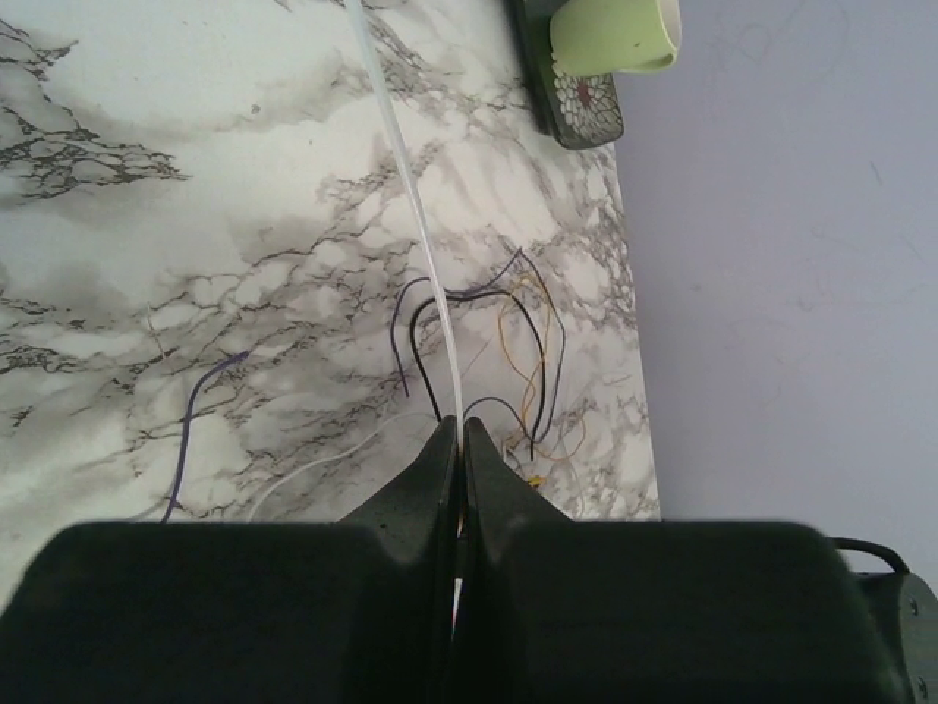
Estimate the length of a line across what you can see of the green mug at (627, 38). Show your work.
Actual size ~ 11.9 cm
Edge pixels: (551, 38), (680, 38)
Size in pixels = 680 - 551 = 129 px
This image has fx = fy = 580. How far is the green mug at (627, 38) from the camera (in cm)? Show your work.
Depth = focal length * actual size / size in pixels = 580 * 11.9 / 129 = 53.5 cm
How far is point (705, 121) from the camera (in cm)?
71.0
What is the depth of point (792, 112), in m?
0.658
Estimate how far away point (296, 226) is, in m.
0.290
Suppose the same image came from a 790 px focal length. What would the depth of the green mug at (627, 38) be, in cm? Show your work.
Depth = focal length * actual size / size in pixels = 790 * 11.9 / 129 = 72.9 cm
